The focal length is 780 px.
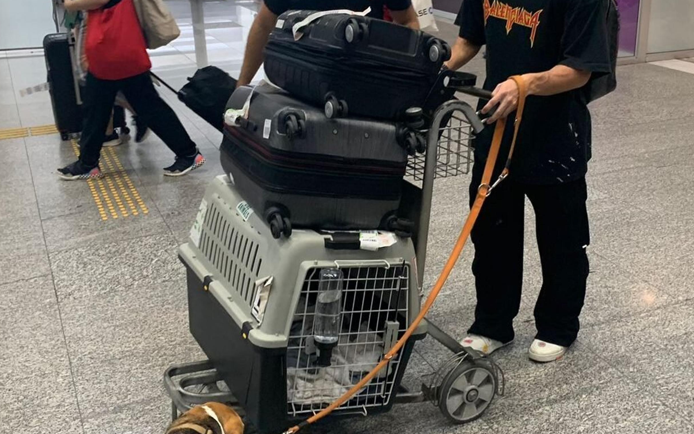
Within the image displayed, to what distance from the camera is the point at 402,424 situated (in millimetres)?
2444

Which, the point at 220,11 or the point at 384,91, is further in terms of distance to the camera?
the point at 220,11

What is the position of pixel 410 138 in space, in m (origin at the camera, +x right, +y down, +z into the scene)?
(0.16, -0.20, 1.97)

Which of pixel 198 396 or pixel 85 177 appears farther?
pixel 85 177

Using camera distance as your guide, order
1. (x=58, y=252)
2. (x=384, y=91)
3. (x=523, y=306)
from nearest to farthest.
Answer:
(x=384, y=91) < (x=523, y=306) < (x=58, y=252)

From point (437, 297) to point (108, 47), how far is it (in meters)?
2.34

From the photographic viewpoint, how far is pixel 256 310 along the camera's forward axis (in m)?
1.97

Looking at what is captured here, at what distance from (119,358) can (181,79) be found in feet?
16.7

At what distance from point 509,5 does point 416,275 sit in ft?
2.93

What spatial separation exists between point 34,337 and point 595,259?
237 cm

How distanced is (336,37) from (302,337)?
76 centimetres

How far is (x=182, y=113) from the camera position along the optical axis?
634cm

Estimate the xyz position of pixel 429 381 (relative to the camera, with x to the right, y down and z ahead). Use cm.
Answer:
(25, 50, 238)

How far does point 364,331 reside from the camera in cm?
215

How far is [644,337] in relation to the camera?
2868mm

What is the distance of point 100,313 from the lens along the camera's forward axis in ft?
10.4

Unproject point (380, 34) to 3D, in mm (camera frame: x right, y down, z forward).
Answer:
(82, -442, 1880)

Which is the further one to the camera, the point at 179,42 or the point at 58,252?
the point at 179,42

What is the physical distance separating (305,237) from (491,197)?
0.88 m

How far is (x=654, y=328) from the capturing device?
2.93 m

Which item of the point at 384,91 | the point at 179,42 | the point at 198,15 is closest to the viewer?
the point at 384,91

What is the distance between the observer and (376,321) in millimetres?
2168

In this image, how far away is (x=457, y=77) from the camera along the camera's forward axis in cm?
211
